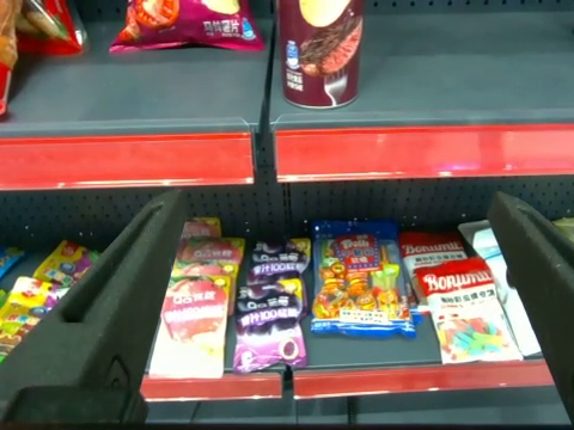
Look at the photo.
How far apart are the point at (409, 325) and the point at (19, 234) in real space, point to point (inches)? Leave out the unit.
29.9

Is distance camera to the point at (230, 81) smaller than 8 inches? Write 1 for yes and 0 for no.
0

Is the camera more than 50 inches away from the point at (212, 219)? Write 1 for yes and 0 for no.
0

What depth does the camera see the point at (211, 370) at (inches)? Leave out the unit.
22.6

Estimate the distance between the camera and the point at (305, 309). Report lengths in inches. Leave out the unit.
25.0

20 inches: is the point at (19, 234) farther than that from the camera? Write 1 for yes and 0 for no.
1

